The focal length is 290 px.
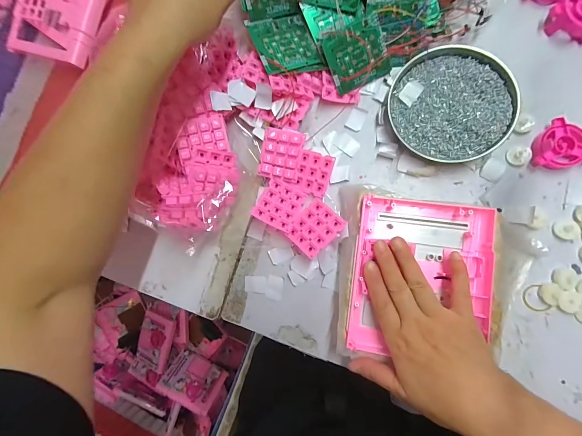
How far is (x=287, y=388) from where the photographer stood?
389 millimetres

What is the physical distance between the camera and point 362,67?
36.0cm

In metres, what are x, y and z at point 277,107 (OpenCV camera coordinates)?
(-0.016, -0.132, 0.351)

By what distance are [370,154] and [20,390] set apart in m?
0.370

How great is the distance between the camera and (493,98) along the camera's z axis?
1.110 feet

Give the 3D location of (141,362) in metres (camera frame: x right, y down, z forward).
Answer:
(-0.493, 0.476, 0.973)

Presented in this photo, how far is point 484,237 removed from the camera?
30.1 cm

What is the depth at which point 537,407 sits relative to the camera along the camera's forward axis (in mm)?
226

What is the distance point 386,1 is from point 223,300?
40.2 centimetres

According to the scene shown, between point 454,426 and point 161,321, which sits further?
point 161,321

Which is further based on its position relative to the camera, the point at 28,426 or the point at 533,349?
the point at 533,349

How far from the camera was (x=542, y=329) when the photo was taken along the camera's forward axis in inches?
12.50

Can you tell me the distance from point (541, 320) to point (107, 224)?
0.441 meters

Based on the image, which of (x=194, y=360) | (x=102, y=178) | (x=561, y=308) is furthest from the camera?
(x=194, y=360)

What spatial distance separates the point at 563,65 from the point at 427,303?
331 millimetres

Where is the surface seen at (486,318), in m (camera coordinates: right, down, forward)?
(0.193, 0.100, 0.292)

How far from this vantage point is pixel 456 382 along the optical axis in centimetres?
24.8

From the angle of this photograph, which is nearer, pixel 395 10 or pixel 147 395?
pixel 395 10

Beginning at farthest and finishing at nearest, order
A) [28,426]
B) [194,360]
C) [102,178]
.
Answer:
[194,360] > [102,178] > [28,426]

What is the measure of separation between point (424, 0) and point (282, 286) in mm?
370

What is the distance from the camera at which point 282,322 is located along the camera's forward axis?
1.189ft

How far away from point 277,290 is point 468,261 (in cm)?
21.4

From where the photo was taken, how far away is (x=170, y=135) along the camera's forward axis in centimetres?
34.0
